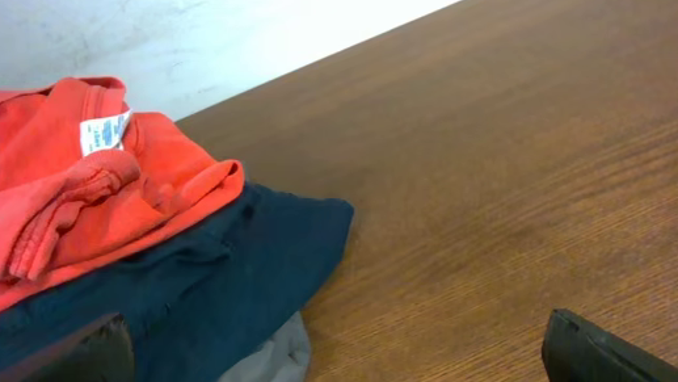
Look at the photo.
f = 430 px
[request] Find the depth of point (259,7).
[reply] Maybe 55.0 cm.
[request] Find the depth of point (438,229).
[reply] Maybe 31.1 cm.
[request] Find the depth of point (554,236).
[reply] Maybe 27.7 cm.
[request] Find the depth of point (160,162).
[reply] Maybe 26.8 cm.
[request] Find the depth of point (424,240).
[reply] Maybe 30.7 cm.
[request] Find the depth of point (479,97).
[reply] Maybe 41.9 cm.
